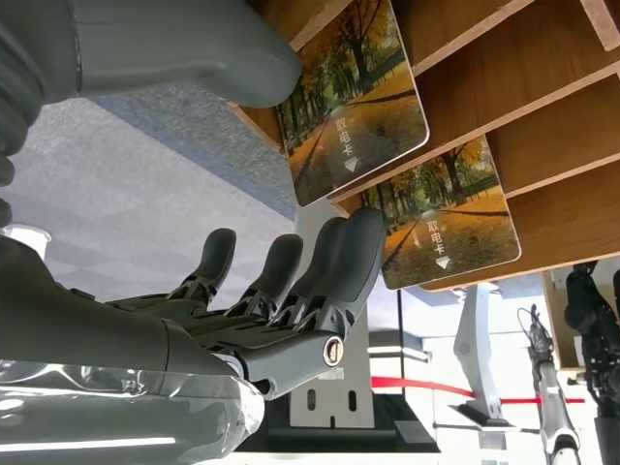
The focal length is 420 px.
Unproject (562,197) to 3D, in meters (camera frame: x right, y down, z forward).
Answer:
(0.085, -0.012, 0.141)

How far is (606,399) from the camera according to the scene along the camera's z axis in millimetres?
1054

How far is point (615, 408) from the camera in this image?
103.0 cm

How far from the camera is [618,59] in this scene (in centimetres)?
9.0

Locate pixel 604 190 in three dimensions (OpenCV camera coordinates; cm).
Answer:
(9.3, -1.3, 13.2)

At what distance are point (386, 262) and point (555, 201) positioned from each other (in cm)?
6.1

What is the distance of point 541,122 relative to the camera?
0.128 m

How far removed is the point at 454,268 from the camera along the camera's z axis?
13.7 centimetres

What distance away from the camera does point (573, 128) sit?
0.391ft

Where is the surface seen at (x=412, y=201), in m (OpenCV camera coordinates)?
(0.036, -0.011, 0.148)

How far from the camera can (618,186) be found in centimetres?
12.9

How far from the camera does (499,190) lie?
0.128m

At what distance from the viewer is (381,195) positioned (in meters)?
0.156
